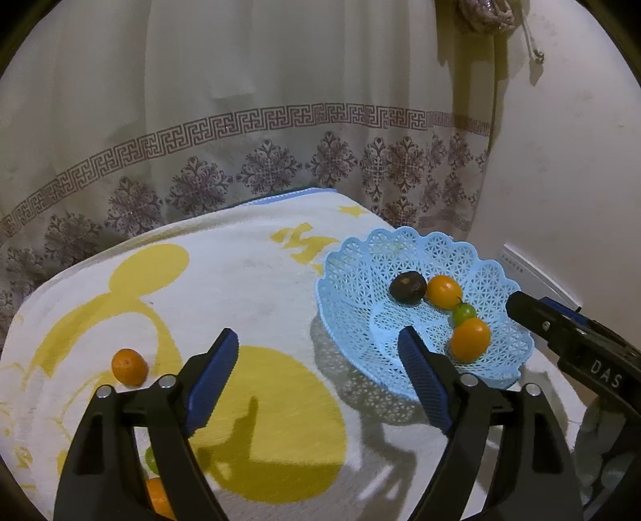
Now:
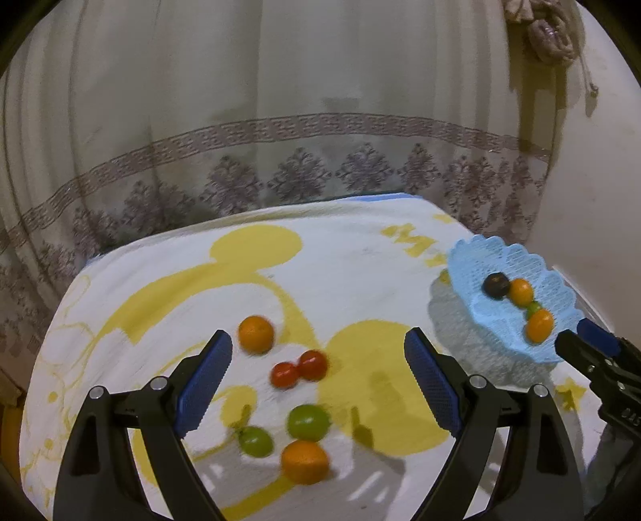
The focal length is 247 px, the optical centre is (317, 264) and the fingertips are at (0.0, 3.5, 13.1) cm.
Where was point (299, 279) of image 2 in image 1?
[176, 304]
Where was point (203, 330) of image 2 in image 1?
[97, 362]
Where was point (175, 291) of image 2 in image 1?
[78, 325]
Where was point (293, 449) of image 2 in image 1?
[149, 487]
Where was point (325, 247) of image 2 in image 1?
[208, 264]
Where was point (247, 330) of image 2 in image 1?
[116, 364]
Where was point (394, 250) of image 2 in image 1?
[279, 258]
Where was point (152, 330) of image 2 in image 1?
[61, 365]
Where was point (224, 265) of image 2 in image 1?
[116, 294]
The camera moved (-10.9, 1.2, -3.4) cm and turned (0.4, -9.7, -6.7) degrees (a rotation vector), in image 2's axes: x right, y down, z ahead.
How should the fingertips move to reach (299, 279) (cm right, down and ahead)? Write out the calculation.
Same point in image 1: (176, 304)
Lens distortion: too large to triangulate
Estimated depth ≈ 32.9 cm
Right of the camera = (x - centre x) · depth / focal length = (299 - 317) · 32.9 / 247 = -2.4 cm
Down from the camera = (y - centre y) · depth / focal length = (279 - 264) · 32.9 / 247 = 2.0 cm
From the fingertips = (right, down, depth) - fingertips = (-2.4, 2.0, 32.9) - (0.0, 3.5, 13.1) = (-2.4, -1.5, 19.8) cm
Between the fingers? no
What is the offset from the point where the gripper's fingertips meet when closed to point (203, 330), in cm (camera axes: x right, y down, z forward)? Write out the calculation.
Same point in image 1: (97, 362)
Lens distortion: too large to triangulate
Estimated depth ≈ 26.4 cm
Right of the camera ≈ -13.6 cm
Down from the camera ≈ 7.8 cm
From the fingertips = (right, down, depth) - fingertips = (-13.6, 7.8, 26.4) - (0.0, 3.5, 13.1) = (-13.6, 4.3, 13.3) cm
Between the fingers? no
